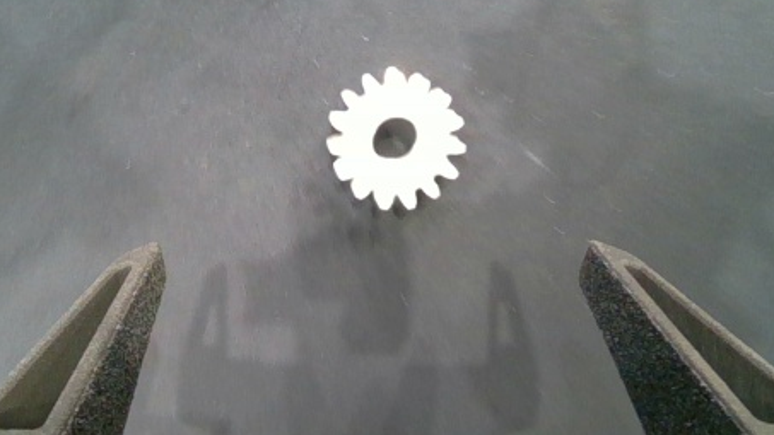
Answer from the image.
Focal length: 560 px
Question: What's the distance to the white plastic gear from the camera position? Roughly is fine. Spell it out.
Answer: Seventeen centimetres

